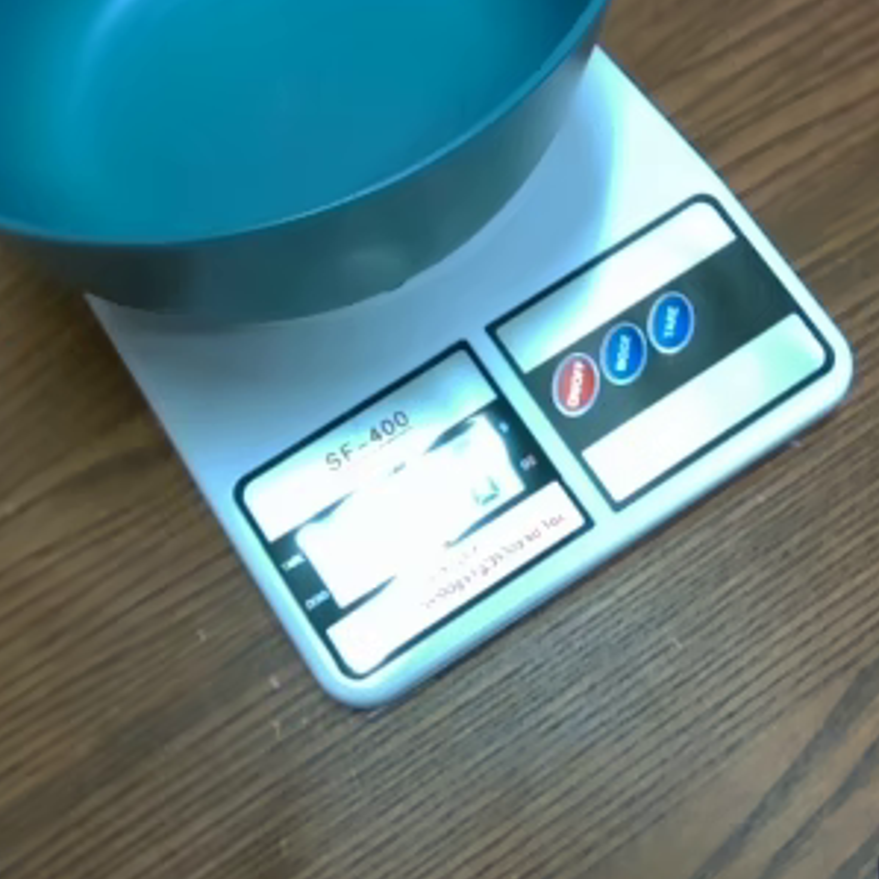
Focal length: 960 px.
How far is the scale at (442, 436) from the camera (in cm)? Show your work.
Real size: about 15.2 cm
Edges: (217, 516), (730, 193)
Size in pixels = sqrt((730 - 217)^2 + (516 - 193)^2) = 606 px
Distance from the camera = focal length * real size / size in pixels = 960 * 15.2 / 606 = 24.1 cm
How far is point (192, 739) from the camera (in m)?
0.23
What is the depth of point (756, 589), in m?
0.23
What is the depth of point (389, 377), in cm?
23.5
